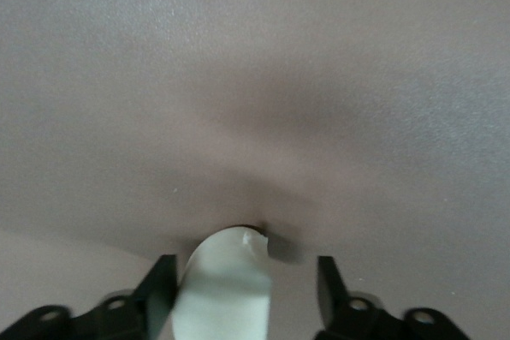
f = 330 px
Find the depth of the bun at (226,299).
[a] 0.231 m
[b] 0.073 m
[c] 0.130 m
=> [c]
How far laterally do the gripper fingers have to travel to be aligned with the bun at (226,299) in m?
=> 0.006 m left
